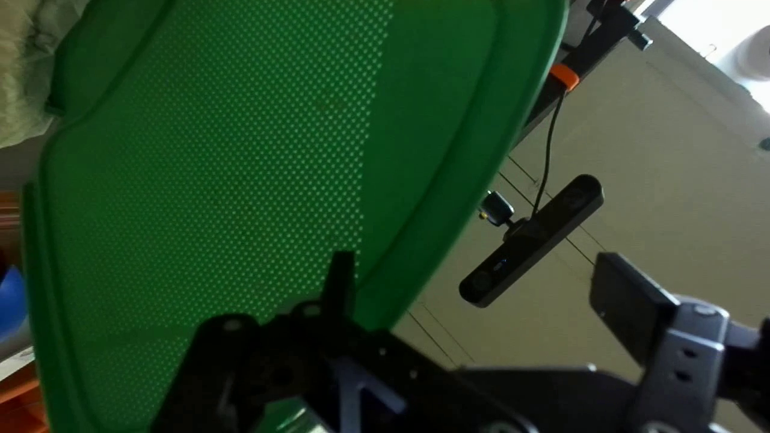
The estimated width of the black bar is 1.7 inches.
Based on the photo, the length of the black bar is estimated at 6.7 inches.
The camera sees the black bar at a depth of 16.9 inches.
